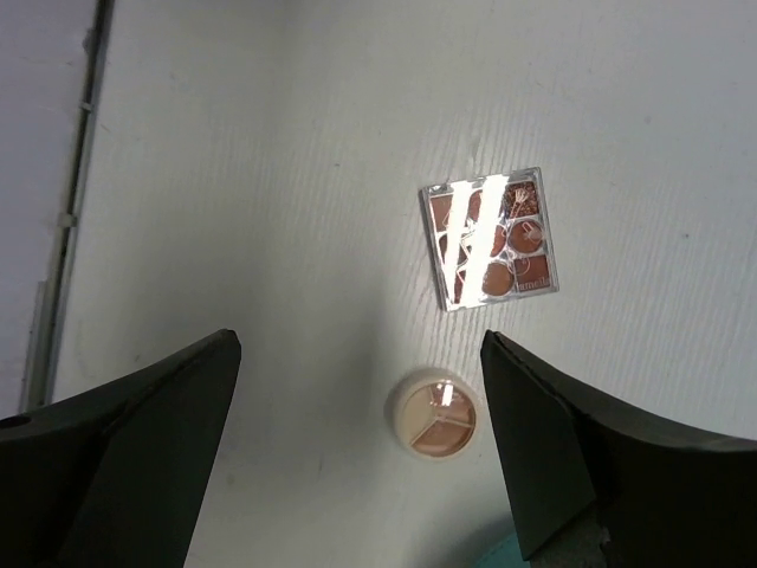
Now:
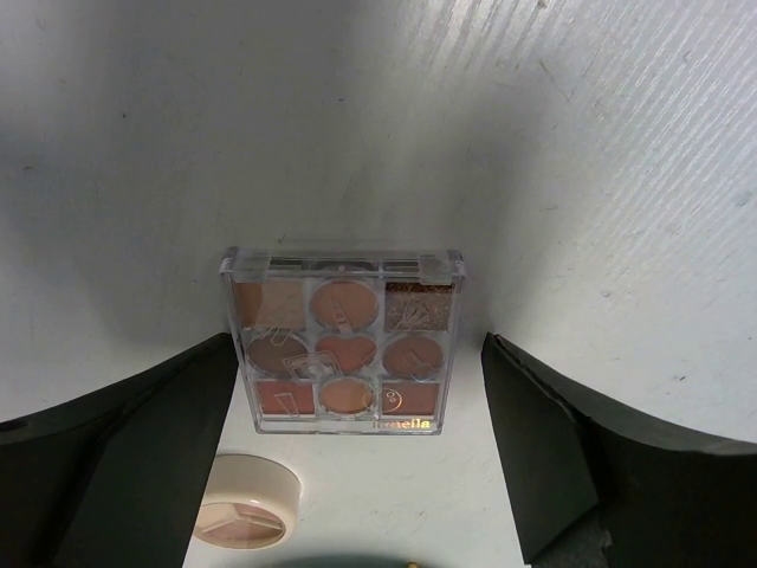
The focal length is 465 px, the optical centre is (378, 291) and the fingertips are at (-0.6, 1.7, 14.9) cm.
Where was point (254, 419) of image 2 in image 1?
[444, 306]
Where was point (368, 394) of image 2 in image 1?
[509, 273]
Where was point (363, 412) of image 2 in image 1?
[509, 291]
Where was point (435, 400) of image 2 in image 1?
[547, 267]
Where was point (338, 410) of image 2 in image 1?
[494, 293]
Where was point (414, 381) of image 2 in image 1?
[531, 254]
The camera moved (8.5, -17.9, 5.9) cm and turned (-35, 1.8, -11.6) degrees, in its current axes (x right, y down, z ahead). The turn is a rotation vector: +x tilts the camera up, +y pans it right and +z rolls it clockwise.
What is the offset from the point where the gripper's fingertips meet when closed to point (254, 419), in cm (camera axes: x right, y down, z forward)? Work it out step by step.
In image 1: (444, 306)
Lens distortion: small
Corrected for the turn = (444, 306) rotated by (35, -1.8, 11.6) degrees = (467, 6)
Shift in y = 6 − 419 = -413 px
Pixels from centre = 6 − 291 = -285 px
Depth = (focal length × move down − pixels from centre × move ahead) ÷ shift = (465 × (-17.9) − (-285) × 5.9) ÷ (-413) = (-8323.5 − (-1681.5)) ÷ (-413) = -6642 ÷ (-413) = 16.1 cm
Right of the camera = (x − centre x) × depth ÷ focal length = (254 − 378) × 16.1 ÷ 465 = -4.3 cm
Down from the camera = (y − centre y) × depth ÷ focal length = (419 − 291) × 16.1 ÷ 465 = 4.4 cm
From the fingertips = (right, down, depth) − fingertips = (-4.3, 4.4, 16.1) − (-0.6, 1.7, 14.9) = (-3.7, 2.7, 1.2) cm
If I closed now, would that point be between the fingertips? no
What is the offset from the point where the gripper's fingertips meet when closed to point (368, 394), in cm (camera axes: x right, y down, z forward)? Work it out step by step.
In image 1: (509, 273)
Lens distortion: small
Corrected for the turn = (509, 273) rotated by (35, -1.8, 11.6) degrees = (556, -22)
Shift in y = -22 − 394 = -416 px
Pixels from centre = -22 − 291 = -313 px
Depth = (focal length × move down − pixels from centre × move ahead) ÷ shift = (465 × (-17.9) − (-313) × 5.9) ÷ (-416) = (-8323.5 − (-1846.7)) ÷ (-416) = -6476.8 ÷ (-416) = 15.6 cm
Right of the camera = (x − centre x) × depth ÷ focal length = (368 − 378) × 15.6 ÷ 465 = -0.3 cm
Down from the camera = (y − centre y) × depth ÷ focal length = (394 − 291) × 15.6 ÷ 465 = 3.5 cm
From the fingertips = (right, down, depth) − fingertips = (-0.3, 3.5, 15.6) − (-0.6, 1.7, 14.9) = (0.3, 1.8, 0.7) cm
If I closed now, would that point be between the fingertips? maybe
